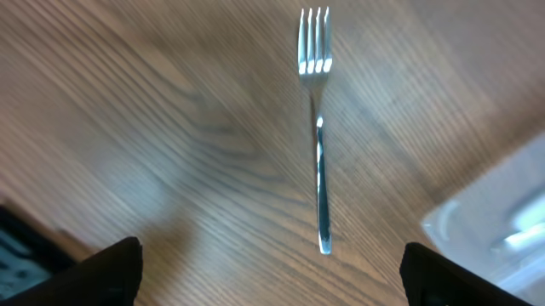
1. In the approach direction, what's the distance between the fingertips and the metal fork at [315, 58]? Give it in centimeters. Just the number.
15.5
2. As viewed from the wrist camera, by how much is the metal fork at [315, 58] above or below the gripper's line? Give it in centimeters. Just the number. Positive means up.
+4.5
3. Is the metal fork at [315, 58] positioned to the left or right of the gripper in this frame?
right
